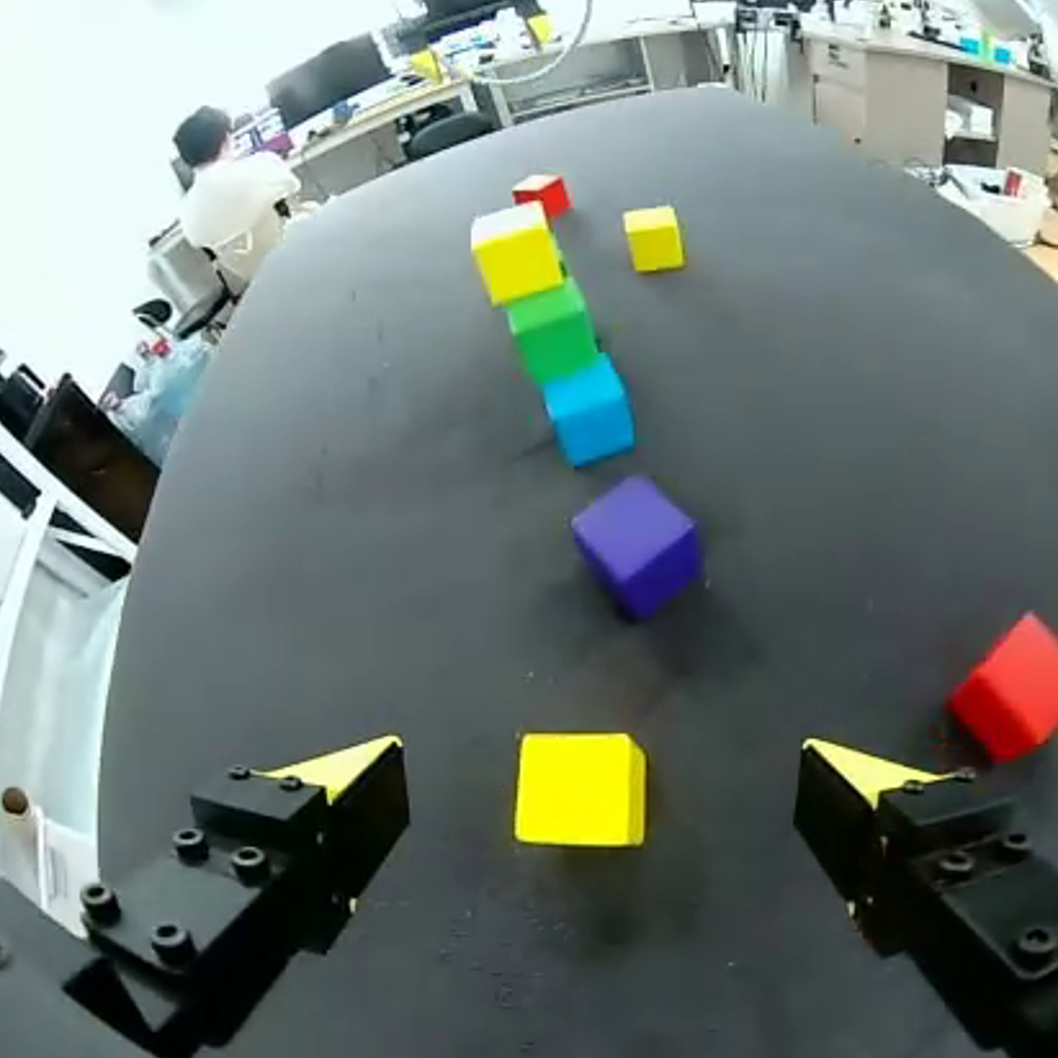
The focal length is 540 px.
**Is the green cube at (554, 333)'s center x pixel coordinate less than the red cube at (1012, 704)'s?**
yes

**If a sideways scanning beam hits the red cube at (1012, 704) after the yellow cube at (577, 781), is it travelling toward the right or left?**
right

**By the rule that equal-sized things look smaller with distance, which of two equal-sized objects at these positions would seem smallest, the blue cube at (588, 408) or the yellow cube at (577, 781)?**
the blue cube

